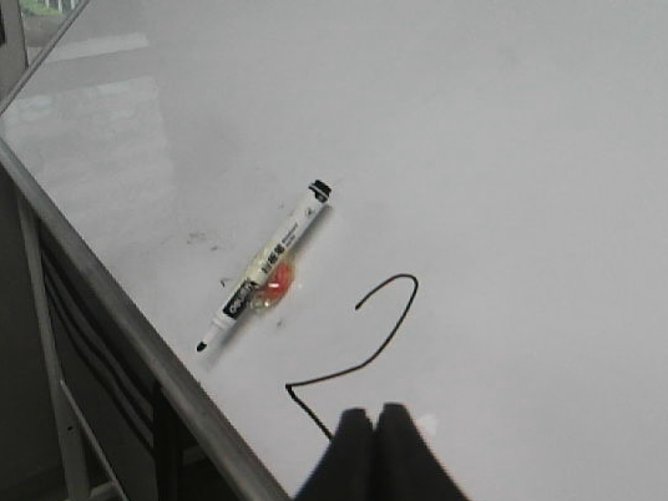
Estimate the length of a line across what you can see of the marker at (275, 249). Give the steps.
Actual size ~ 13.6 cm
Edges: (197, 350), (325, 185)
Size in the image = sqrt((325 - 197)**2 + (350 - 185)**2) = 209 px
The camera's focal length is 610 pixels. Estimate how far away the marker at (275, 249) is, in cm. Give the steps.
Depth = focal length * actual size / size in the image = 610 * 13.6 / 209 = 39.7 cm
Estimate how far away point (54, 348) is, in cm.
99.4
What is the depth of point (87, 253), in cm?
54.7
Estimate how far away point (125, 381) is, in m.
0.67
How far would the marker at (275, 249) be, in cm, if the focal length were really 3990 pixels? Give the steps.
Depth = focal length * actual size / size in the image = 3990 * 13.6 / 209 = 259.6 cm
